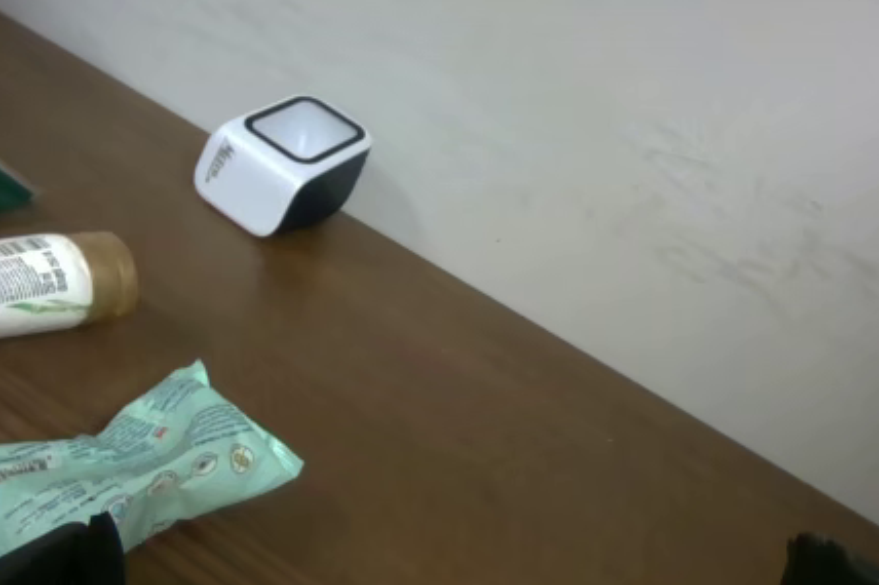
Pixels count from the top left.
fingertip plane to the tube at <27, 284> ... 21.0 cm
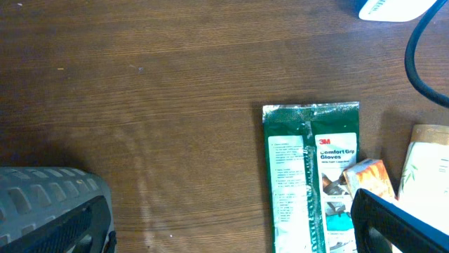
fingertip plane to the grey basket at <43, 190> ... 10.1 cm
